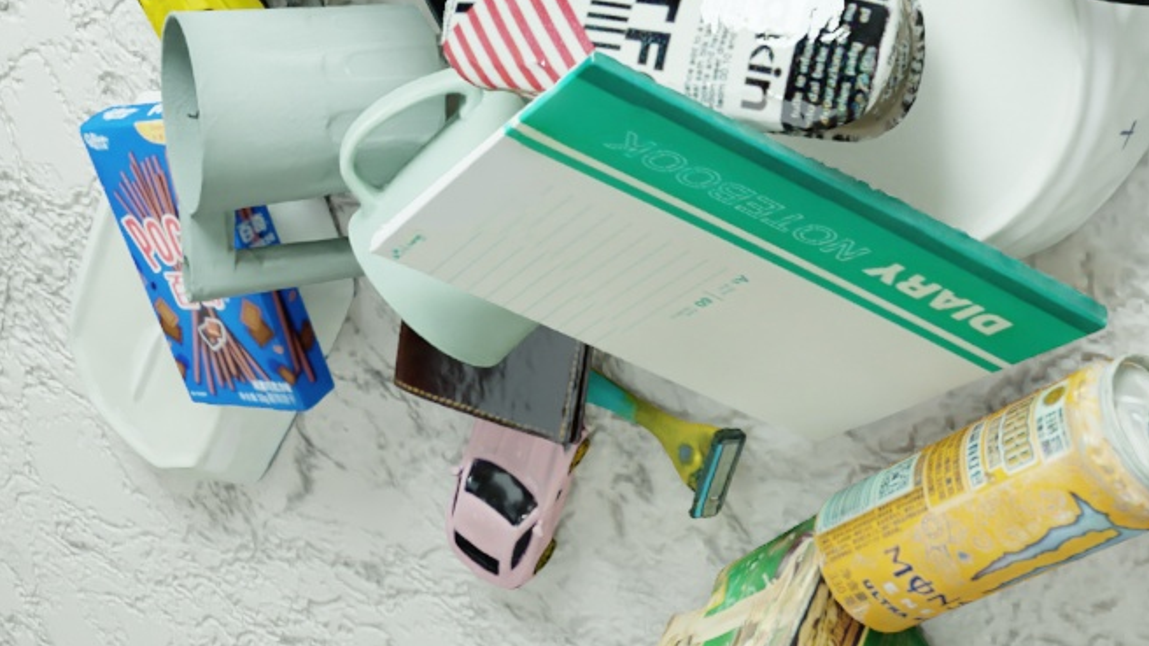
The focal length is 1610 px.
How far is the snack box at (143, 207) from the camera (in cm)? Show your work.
Opposite edges: (143, 103), (274, 410)
Real size ≈ 16.1 cm
Size in the image = sqrt((274 - 143)^2 + (410 - 103)^2) = 334 px
Depth = focal length * real size / size in the image = 1610 * 16.1 / 334 = 77.6 cm
